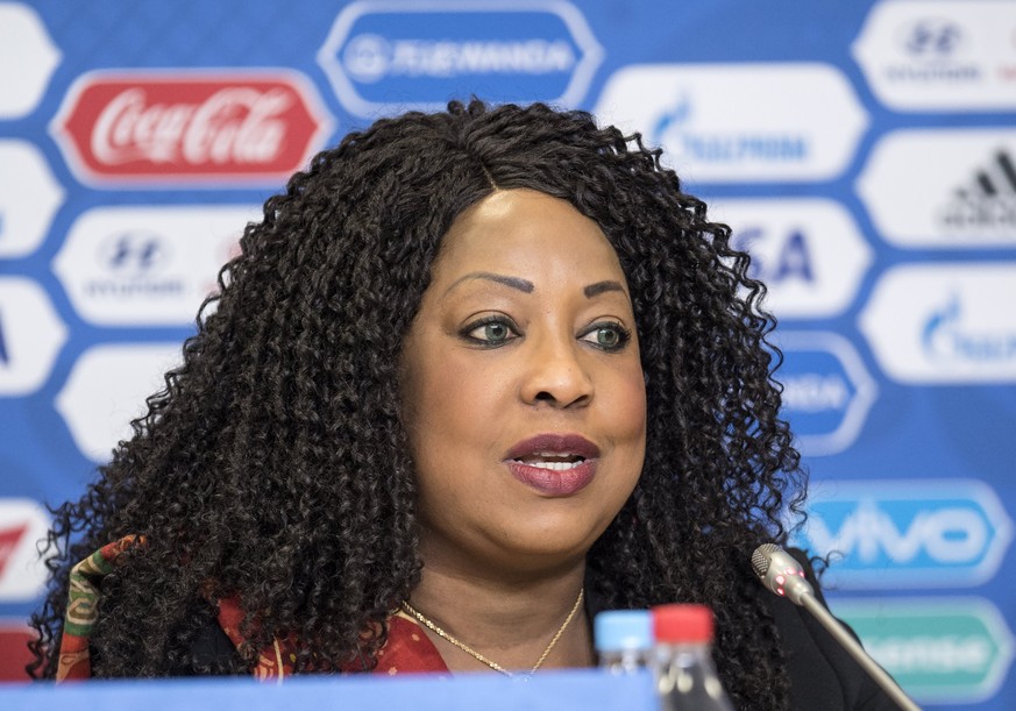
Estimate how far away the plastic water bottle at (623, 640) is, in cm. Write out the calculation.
Edges: (623, 610), (623, 671)
Physical span ≈ 2.6 cm
Span in pixels = 671 - 610 = 61 px
Focal length ≈ 4830 px
Depth = focal length · physical span / span in pixels = 4830 · 2.6 / 61 = 205.9 cm
